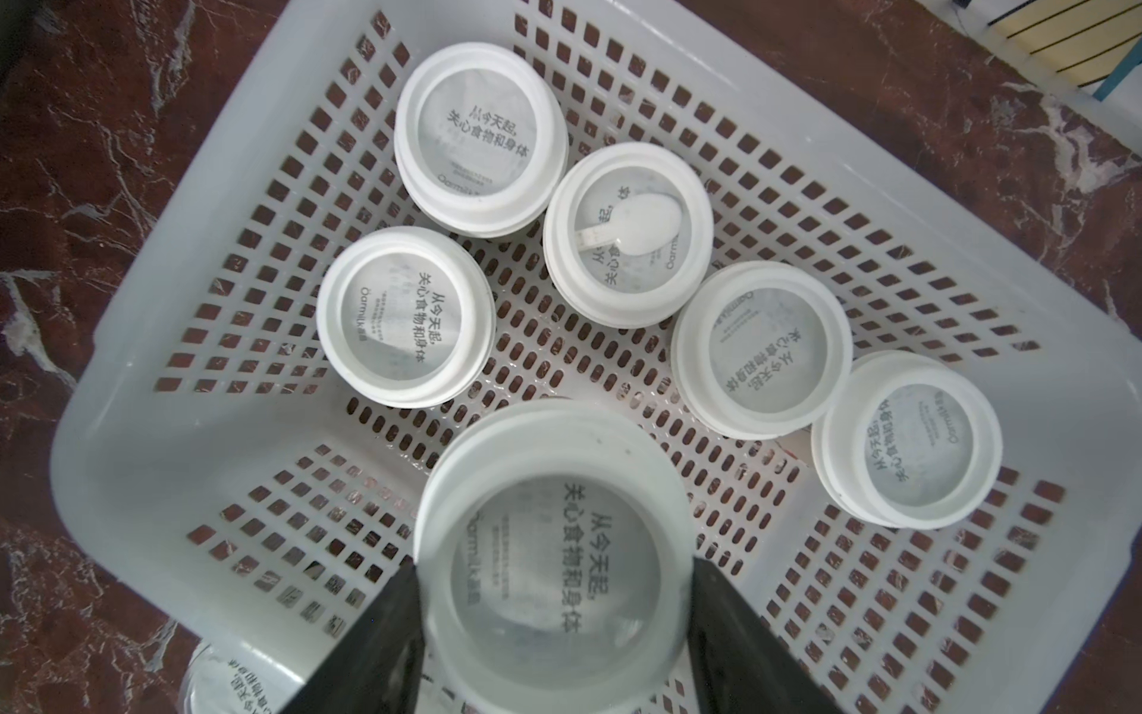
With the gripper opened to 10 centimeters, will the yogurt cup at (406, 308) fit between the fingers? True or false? True.
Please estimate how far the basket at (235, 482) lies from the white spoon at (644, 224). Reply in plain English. The segment joining the basket at (235, 482) and the white spoon at (644, 224) has a length of 20.8 centimeters.
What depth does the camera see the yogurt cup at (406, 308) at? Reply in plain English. From the look of it, the yogurt cup at (406, 308) is 16.9 centimeters from the camera.
